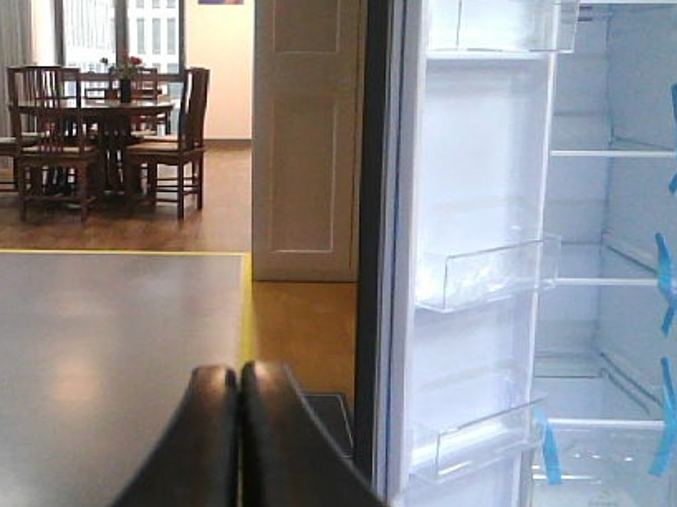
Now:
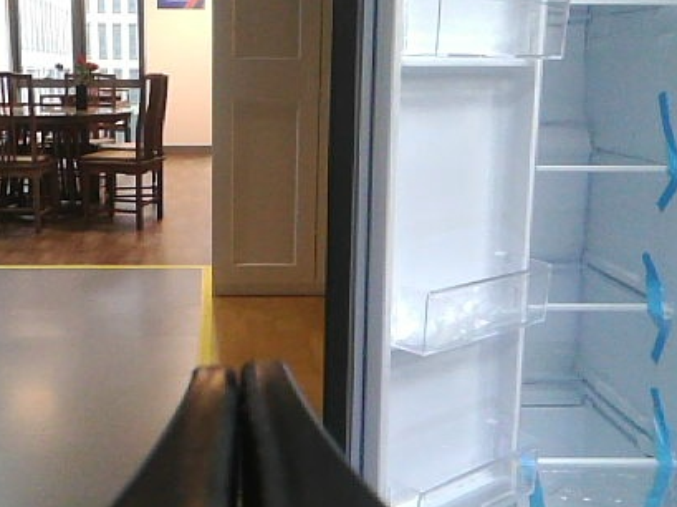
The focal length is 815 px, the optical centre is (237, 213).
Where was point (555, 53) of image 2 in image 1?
[566, 48]
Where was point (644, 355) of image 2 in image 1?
[655, 328]
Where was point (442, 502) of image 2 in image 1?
[459, 447]
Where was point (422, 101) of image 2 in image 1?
[445, 91]
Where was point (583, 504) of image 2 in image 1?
[594, 461]
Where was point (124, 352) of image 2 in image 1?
[168, 330]
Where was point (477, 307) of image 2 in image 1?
[493, 272]
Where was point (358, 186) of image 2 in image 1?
[387, 164]
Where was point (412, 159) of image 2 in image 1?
[436, 142]
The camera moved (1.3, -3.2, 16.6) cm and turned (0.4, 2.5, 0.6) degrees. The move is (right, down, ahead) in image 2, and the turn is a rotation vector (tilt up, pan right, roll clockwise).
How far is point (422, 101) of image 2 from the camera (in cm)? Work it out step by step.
Same point in image 1: (445, 91)
Lens distortion: small
Corrected for the turn = (445, 91) rotated by (-0.4, -2.5, -0.6) degrees = (406, 96)
Parallax in x = 406 − 422 = -16 px
Pixels from centre = 406 − 237 = 169 px
Depth = (focal length × move right − pixels from centre × move ahead) / parallax = (815 × 1.3 − 169 × 16.6) / (-16) = (1059.5 − 2805.4) / (-16) = -1745.9 / (-16) = 109.1 cm
